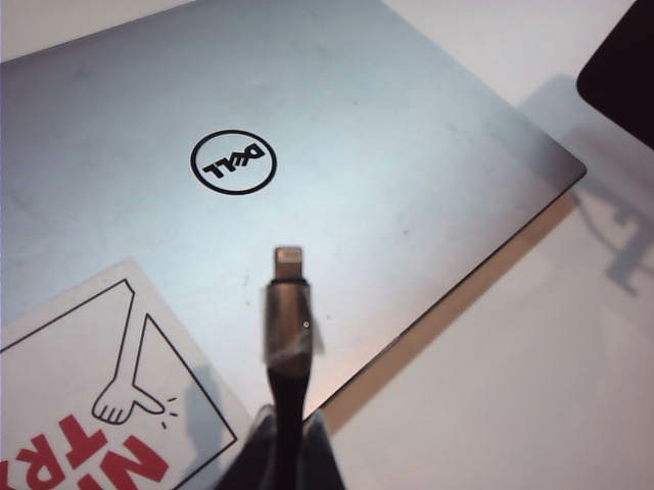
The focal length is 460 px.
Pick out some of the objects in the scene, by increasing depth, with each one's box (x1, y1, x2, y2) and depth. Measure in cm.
black plastic object: [268, 369, 310, 490]; 9.2 cm
white sticker: [0, 260, 250, 490]; 16.4 cm
silver Dell laptop: [1, 0, 585, 413]; 22.7 cm
black plastic object: [576, 0, 654, 149]; 27.3 cm

